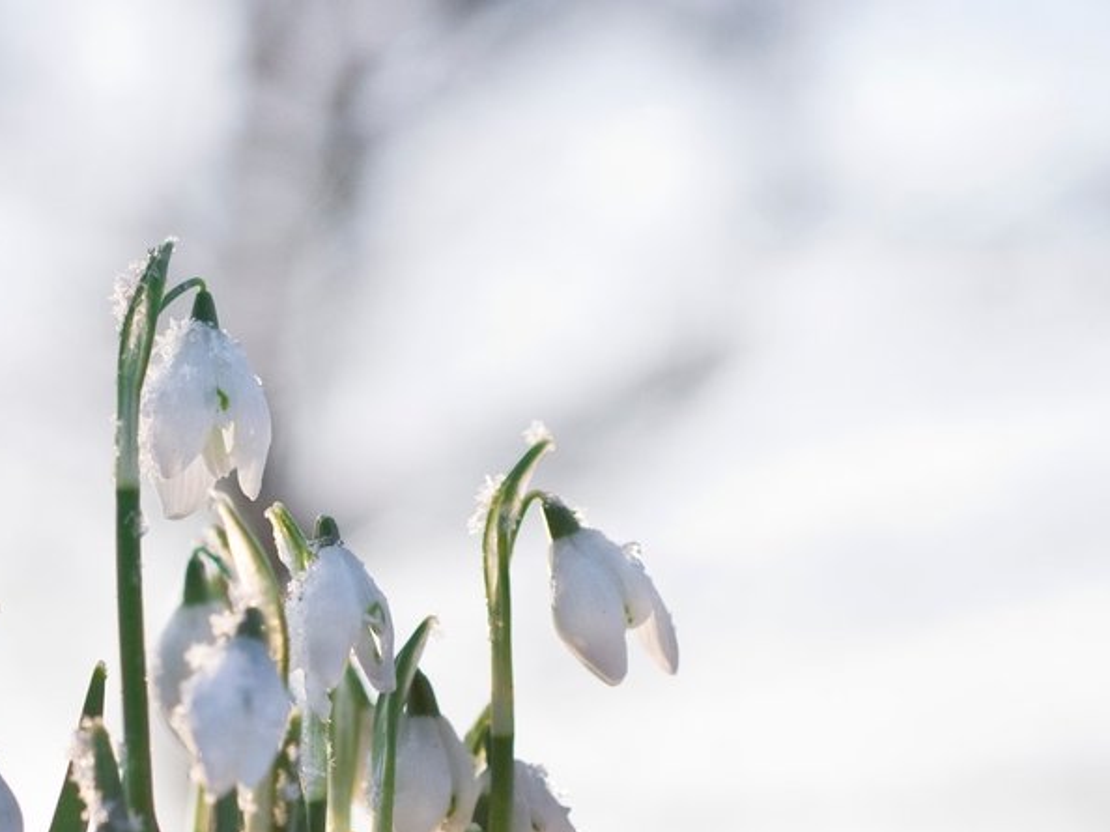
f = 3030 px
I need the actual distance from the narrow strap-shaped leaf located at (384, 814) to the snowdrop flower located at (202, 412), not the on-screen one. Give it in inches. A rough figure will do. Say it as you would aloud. three inches
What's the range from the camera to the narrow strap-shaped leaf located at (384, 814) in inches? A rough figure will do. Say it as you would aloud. eighteen inches
